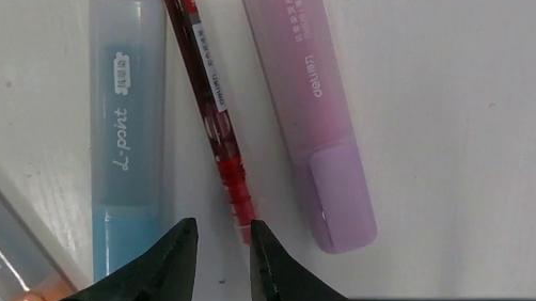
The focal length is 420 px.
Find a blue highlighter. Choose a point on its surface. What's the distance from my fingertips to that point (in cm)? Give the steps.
Where the fingertips would meet: pixel (221, 229), depth ≈ 14.9 cm
Blue highlighter: pixel (127, 15), depth ≈ 13.0 cm
Ahead = object depth − fingertip depth = 13.0 − 14.9 = -1.9 cm
Right of the fingertips ≈ -2.9 cm
Down from the fingertips ≈ -6.9 cm
Distance = √(ahead² + right² + down²) = √((-1.9)² + (-2.9)² + (-6.9)²) = 7.7 cm
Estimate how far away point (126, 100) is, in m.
0.136
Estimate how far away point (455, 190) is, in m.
0.166
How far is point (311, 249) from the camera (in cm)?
17.2
